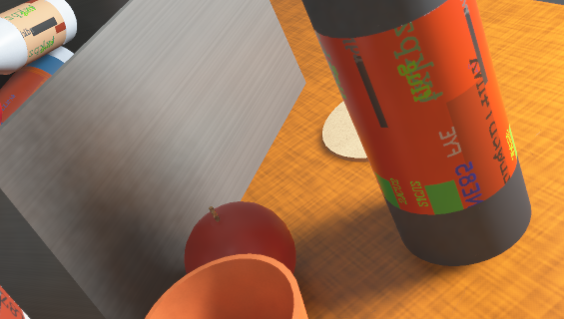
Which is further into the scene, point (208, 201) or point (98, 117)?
Point (208, 201).
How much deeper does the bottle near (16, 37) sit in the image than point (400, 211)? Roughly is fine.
164 millimetres.
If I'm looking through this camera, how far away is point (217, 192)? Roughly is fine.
470 millimetres.
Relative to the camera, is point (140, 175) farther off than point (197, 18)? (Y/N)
N.
